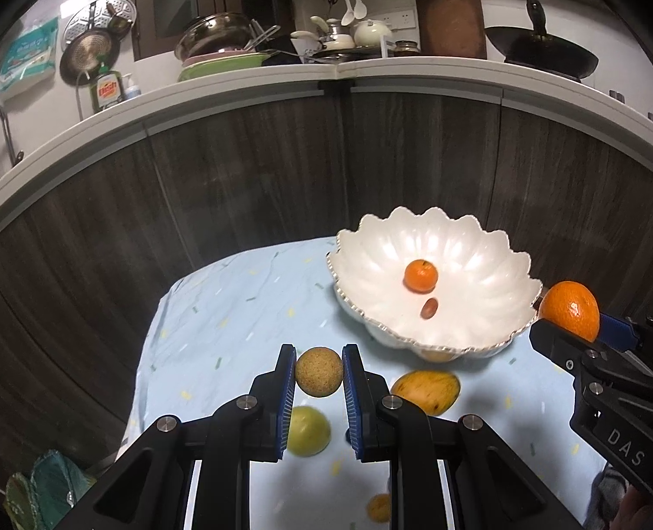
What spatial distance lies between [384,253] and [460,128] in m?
0.285

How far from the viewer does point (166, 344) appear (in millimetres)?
313

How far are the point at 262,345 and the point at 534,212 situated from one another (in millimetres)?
496

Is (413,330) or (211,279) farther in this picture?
(211,279)

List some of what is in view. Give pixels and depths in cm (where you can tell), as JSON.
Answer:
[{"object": "large orange", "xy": [570, 309]}, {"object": "green fruit", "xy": [309, 431], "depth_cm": 19.1}, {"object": "pale blue tablecloth", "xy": [218, 337], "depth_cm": 32.5}, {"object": "mango", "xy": [426, 391], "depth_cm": 21.4}, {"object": "small tan rough-skinned round fruit", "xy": [318, 372], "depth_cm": 10.5}, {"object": "white scalloped bowl", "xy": [461, 250], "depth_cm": 39.5}]

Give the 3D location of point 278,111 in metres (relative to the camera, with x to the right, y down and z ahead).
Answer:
(-0.097, -0.323, 0.485)

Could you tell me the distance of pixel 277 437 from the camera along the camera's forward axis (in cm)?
6.1

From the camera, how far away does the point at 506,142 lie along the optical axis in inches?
13.72

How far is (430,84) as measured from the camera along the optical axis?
39.5 centimetres

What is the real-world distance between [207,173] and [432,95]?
44.8cm

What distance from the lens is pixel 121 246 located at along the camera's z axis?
37.2 cm

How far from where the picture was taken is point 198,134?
398 millimetres

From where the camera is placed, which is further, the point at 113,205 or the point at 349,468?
the point at 113,205

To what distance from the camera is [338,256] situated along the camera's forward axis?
1.156 feet

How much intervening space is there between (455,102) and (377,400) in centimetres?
50.8

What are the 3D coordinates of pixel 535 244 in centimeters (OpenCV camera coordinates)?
(39.1, -4.7, 38.6)

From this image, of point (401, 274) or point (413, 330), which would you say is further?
point (401, 274)

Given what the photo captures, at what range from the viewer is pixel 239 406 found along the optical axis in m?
0.069
